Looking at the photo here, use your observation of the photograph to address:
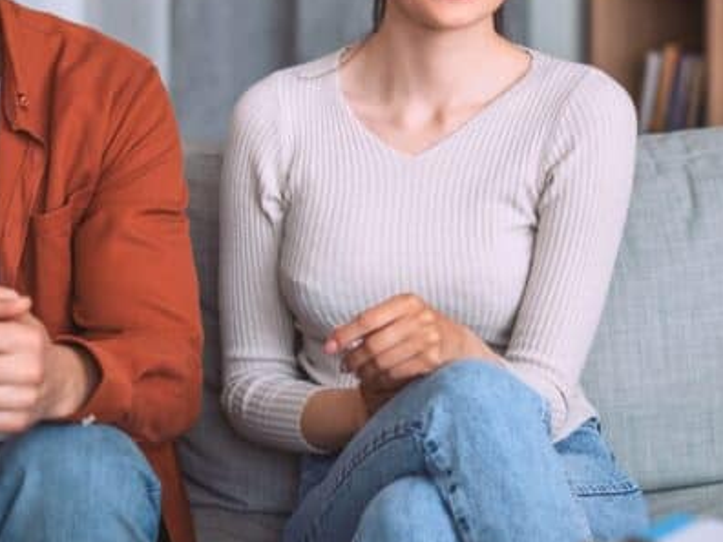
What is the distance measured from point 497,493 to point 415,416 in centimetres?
10

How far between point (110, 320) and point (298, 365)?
0.88 feet

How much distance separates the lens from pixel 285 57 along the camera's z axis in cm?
408

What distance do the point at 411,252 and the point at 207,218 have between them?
282mm

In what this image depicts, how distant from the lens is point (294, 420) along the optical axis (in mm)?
2040

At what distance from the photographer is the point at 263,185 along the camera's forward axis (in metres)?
2.12

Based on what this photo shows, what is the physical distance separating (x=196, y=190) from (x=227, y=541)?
1.32ft

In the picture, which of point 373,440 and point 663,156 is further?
point 663,156

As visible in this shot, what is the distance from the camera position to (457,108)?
2.13m

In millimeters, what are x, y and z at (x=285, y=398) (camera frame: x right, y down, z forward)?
(-76, 129, 2049)

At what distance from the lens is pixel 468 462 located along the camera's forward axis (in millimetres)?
1732

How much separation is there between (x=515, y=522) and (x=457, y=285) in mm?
410

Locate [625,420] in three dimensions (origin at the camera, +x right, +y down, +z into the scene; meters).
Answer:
(0.28, 0.16, 2.19)

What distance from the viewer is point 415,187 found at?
2.09 meters

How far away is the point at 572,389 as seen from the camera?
6.63 feet

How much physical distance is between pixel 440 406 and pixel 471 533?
11 centimetres

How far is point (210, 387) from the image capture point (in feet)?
7.25

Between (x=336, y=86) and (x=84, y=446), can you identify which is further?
(x=336, y=86)

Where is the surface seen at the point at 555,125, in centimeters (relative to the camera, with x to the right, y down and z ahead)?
(20, -15, 209)

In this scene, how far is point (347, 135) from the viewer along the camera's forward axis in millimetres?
2125

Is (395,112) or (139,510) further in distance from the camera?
(395,112)
